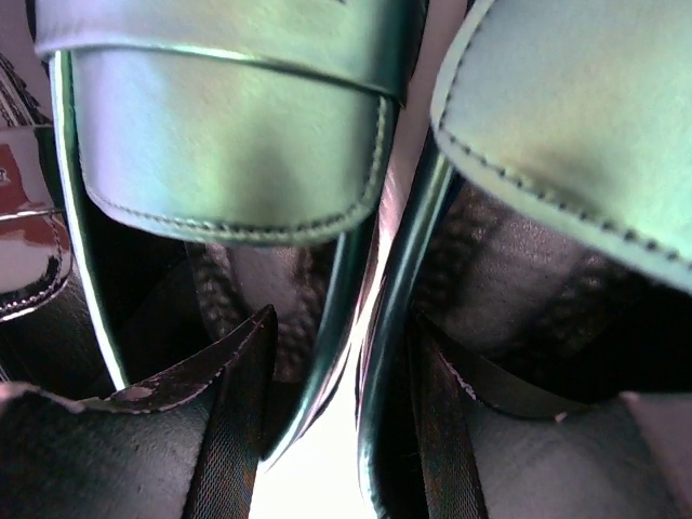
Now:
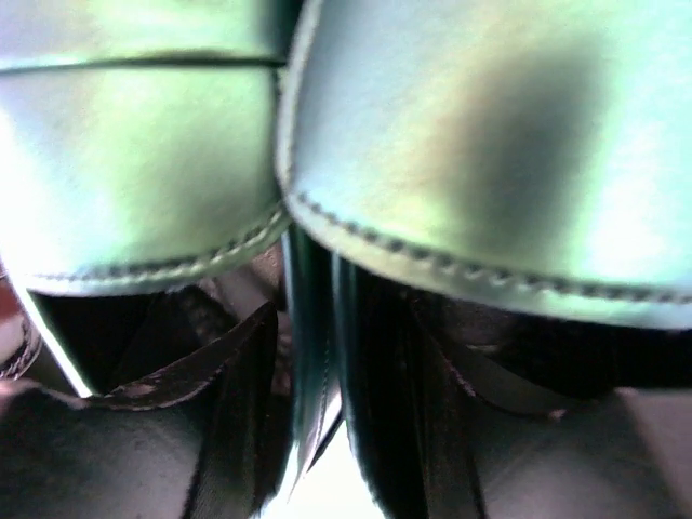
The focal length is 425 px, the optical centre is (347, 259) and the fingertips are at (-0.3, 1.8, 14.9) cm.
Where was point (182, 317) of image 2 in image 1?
[191, 285]
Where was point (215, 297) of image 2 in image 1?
[226, 275]
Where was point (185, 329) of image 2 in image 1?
[191, 297]
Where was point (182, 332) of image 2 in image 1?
[187, 300]
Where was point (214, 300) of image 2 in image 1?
[225, 277]
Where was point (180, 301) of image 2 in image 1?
[194, 270]
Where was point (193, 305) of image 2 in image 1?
[203, 277]
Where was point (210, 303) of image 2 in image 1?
[219, 279]
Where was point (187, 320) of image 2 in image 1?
[195, 290]
